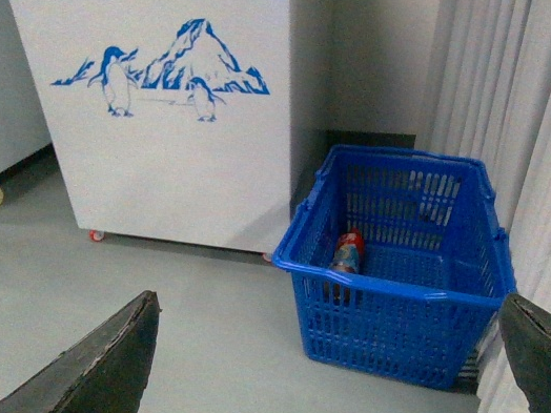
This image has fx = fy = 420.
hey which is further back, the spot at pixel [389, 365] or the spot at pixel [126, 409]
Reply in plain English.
It would be the spot at pixel [389, 365].
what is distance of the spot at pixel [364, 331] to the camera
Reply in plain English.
The spot at pixel [364, 331] sits about 659 mm away.
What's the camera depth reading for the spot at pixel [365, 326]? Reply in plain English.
It's about 652 mm away.
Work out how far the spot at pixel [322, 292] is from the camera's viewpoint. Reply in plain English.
Depth: 643 mm.
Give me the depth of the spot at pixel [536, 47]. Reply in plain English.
That's 553 mm.
